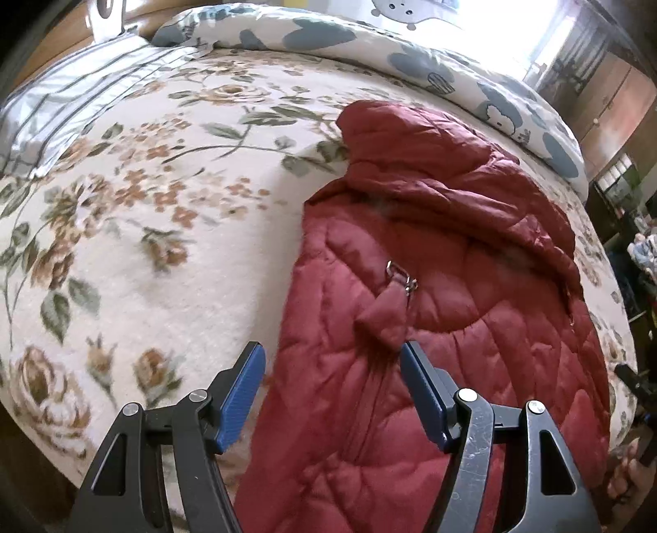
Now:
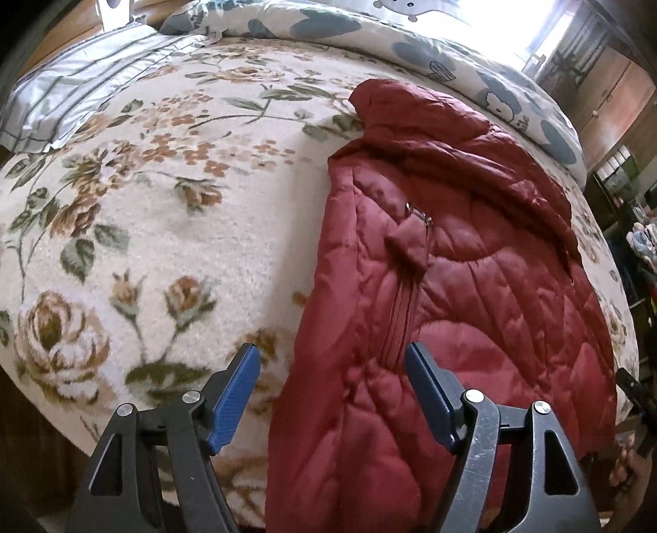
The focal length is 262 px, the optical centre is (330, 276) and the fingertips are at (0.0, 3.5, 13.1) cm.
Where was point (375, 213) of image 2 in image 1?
[345, 288]
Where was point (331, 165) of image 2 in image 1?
[307, 213]
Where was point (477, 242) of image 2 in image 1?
[467, 305]
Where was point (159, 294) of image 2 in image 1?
[129, 366]
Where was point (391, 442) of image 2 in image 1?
[346, 526]
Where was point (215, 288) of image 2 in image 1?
[180, 365]
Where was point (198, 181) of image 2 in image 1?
[165, 233]
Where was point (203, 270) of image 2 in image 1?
[169, 343]
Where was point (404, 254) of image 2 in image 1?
[376, 338]
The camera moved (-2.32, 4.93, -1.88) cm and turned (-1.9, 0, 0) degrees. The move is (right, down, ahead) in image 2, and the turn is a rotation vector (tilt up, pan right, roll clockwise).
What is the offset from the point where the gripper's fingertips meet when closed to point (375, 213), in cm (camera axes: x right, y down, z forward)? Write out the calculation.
Same point in image 1: (345, 288)
Lens distortion: small
Corrected for the turn = (345, 288) rotated by (1.9, 0, 0) degrees = (345, 279)
Shift in y = 279 - 213 = 66 px
Pixels from centre = 279 - 276 = 3 px
Depth = (focal length * move down - pixels from centre * move ahead) / shift = (262 * 4.93 - 3 * (-1.88)) / 66 = (1291.66 - (-5.64)) / 66 = 1297.3 / 66 = 19.7 cm
Right of the camera = (x - centre x) * depth / focal length = (375 - 330) * 19.7 / 262 = 3.4 cm
Down from the camera = (y - centre y) * depth / focal length = (213 - 276) * 19.7 / 262 = -4.7 cm
Offset = (right, down, depth) - fingertips = (3.4, -4.7, 19.7) - (0.0, 3.5, 13.1) = (3.4, -8.2, 6.6) cm
Between the fingers? no
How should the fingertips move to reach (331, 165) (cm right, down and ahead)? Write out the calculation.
Same point in image 1: (307, 213)
Lens distortion: too large to triangulate
Depth: about 24.7 cm
Right of the camera: about 0.2 cm
Down from the camera: about -11.1 cm
Offset = (right, down, depth) - fingertips = (0.2, -11.1, 24.7) - (0.0, 3.5, 13.1) = (0.2, -14.6, 11.6) cm
Between the fingers? no
